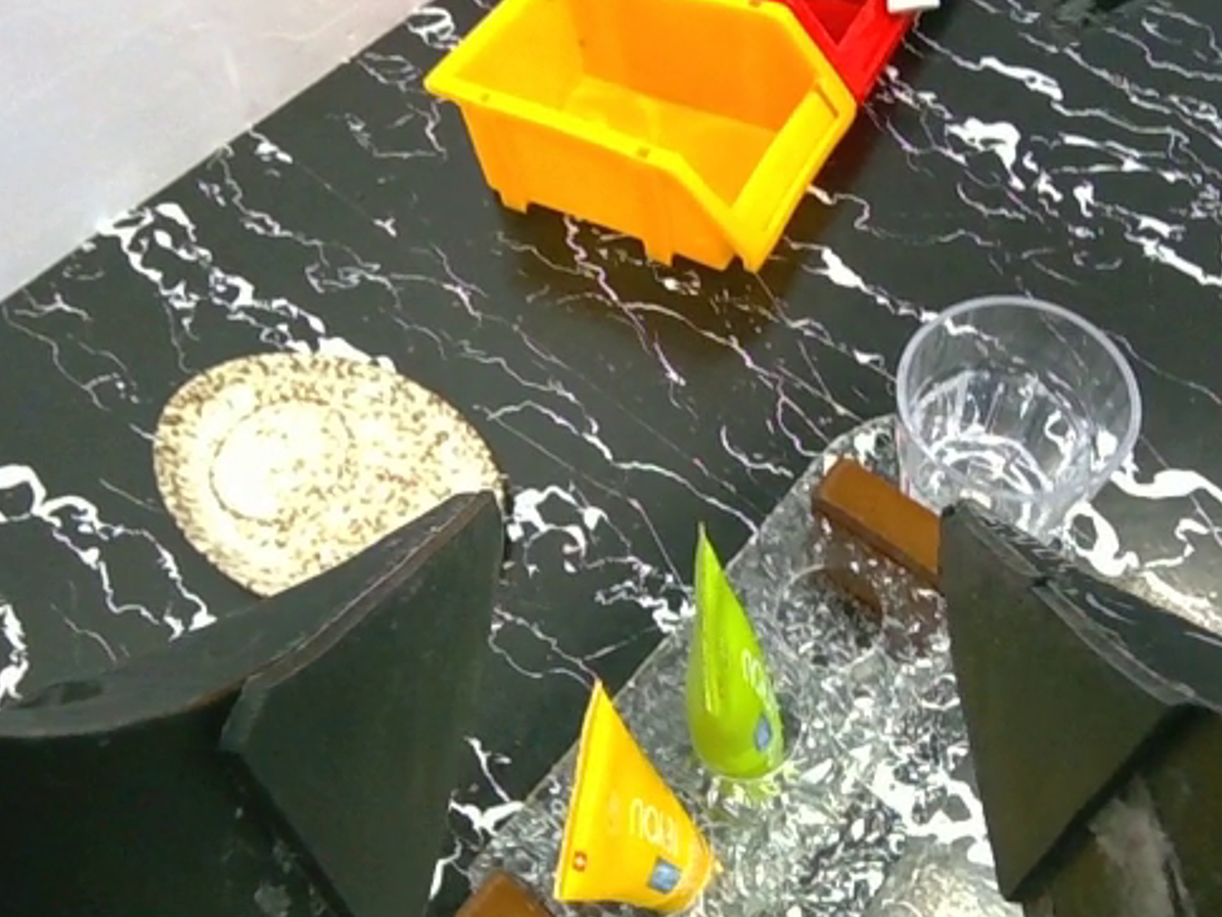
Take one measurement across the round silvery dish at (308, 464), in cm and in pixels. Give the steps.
Real span ≈ 12.2 cm
Edge pixels: (172, 514), (433, 393)
Span in the image = sqrt((433 - 172)^2 + (514 - 393)^2) = 288 px
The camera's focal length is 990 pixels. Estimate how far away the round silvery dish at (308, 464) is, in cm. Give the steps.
Depth = focal length * real span / span in the image = 990 * 12.2 / 288 = 41.9 cm
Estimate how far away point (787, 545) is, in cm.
34.1
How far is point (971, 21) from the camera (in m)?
0.589
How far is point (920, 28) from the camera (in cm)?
58.8
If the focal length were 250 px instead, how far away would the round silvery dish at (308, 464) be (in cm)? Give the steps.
Depth = focal length * real span / span in the image = 250 * 12.2 / 288 = 10.6 cm
